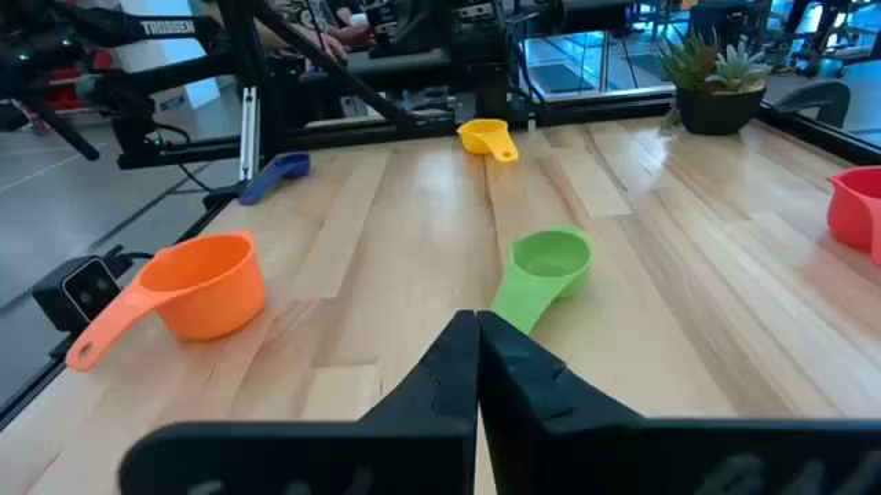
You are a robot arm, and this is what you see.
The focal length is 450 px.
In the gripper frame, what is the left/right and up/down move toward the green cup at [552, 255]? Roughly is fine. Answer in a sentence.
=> Move 8 cm to the right and 7 cm down.
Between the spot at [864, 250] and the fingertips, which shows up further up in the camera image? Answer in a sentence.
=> In the camera image, the spot at [864, 250] appears further up.
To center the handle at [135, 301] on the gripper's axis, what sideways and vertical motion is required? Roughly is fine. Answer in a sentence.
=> The alignment correction needed for the handle at [135, 301] in the gripper's frame is 22 cm to the left and 8 cm down.
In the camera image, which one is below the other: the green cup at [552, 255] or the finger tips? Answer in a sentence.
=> In the camera image, the finger tips are below the green cup at [552, 255].
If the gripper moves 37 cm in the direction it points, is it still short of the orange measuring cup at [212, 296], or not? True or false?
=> false
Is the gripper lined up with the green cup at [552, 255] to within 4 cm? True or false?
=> false
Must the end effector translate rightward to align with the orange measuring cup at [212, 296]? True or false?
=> false
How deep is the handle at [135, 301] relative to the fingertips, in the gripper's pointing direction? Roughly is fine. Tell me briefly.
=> Approx. 18 cm.
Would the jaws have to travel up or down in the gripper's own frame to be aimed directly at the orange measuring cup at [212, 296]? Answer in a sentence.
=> Shift down.
